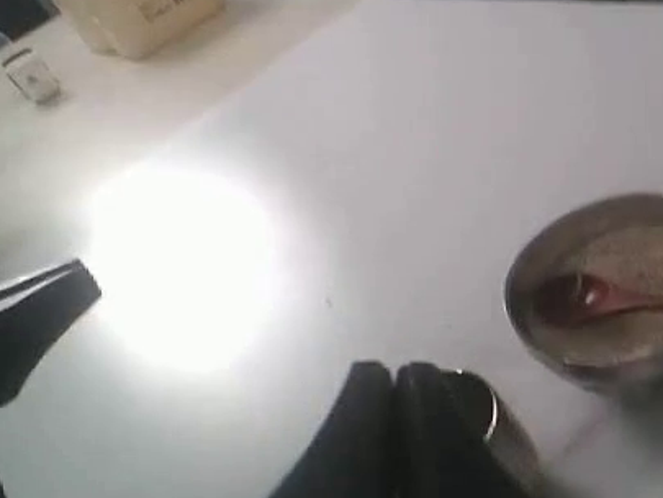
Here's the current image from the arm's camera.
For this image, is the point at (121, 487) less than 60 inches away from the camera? Yes.
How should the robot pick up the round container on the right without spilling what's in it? Grip it gently by the rim and keep it level while lifting slowly.
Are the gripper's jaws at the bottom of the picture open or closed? They look closed
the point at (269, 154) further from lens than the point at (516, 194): Yes.
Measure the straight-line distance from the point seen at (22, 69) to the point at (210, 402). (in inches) 60.7 inches.
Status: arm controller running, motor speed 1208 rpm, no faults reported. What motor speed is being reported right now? 1208 rpm
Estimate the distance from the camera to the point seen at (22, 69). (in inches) 78.2 inches.
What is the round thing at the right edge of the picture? A metal bowl
